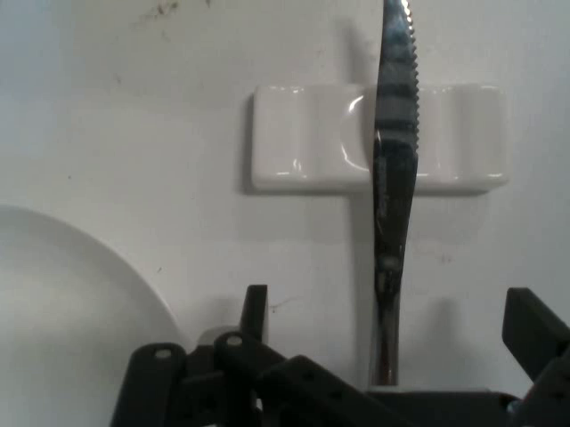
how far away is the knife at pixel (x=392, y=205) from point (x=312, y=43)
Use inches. My estimate is 3.1 inches.
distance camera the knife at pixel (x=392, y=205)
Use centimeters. Roughly 22.5 centimeters.
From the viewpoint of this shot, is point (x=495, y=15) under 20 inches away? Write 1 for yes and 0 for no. 1
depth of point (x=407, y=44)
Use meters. The depth is 0.223 meters.
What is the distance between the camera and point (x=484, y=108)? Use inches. It's roughly 8.9 inches from the lens.
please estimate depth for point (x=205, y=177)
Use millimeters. That's 235 millimeters.
